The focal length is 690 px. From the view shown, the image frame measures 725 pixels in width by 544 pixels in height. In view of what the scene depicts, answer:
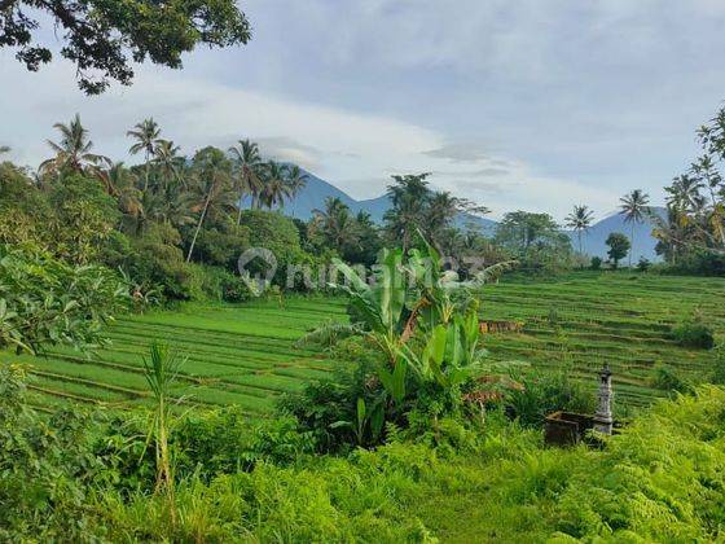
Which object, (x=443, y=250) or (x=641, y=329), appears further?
(x=443, y=250)

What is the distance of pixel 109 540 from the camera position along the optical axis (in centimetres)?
284

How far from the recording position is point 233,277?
3047 centimetres

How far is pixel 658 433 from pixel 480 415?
232 cm

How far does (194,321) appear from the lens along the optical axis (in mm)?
23942

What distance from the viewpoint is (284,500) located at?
3349 millimetres

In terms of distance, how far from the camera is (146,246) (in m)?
25.1

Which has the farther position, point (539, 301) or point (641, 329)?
point (539, 301)

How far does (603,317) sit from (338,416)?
21889 mm

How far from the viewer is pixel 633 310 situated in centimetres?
2700

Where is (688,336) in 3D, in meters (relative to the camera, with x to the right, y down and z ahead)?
(10.02, 1.97, 21.32)

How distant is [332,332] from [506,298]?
25271mm

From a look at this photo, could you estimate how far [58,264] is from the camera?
2.26 meters

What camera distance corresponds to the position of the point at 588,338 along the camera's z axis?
2201 cm

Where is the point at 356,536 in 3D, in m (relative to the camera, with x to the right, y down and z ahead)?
(-0.03, 1.19, 3.10)

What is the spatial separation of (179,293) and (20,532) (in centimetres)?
2479

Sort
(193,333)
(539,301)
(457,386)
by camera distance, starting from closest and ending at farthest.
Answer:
(457,386), (193,333), (539,301)

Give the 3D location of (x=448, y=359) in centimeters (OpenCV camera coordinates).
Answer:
(71, 72, 570)

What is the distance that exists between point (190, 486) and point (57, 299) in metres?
2.19

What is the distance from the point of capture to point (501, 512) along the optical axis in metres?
3.44

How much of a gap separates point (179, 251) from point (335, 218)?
14.3 m

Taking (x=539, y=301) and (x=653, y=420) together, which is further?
(x=539, y=301)

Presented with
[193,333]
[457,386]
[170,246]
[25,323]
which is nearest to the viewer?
[25,323]
